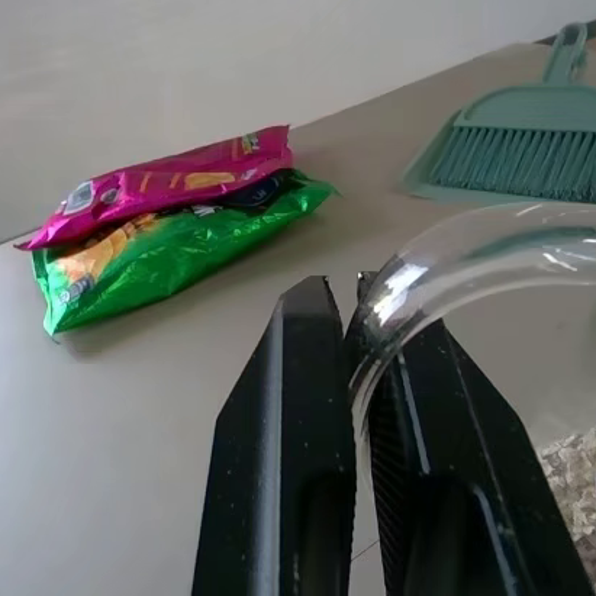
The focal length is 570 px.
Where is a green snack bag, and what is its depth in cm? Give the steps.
Pixel: (131, 266)
Edge pixels: (44, 293), (326, 197)
Span in the image = sqrt((326 - 44)^2 + (293 - 197)^2) = 298 px
True span: about 19.4 cm
Depth = focal length * true span / span in the image = 570 * 19.4 / 298 = 37.1 cm
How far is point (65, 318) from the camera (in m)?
0.334
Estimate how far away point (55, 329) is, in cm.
33.1
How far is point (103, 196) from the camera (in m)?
0.410
